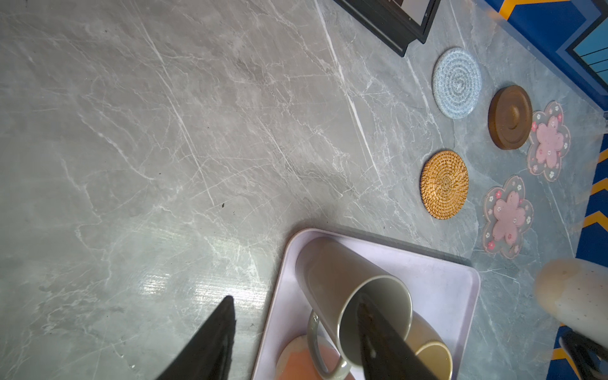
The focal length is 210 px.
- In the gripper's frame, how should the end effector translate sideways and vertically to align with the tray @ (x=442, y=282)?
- 25.3 centimeters to the right, then 22.0 centimeters down
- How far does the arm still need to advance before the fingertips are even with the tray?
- 19.8 centimeters
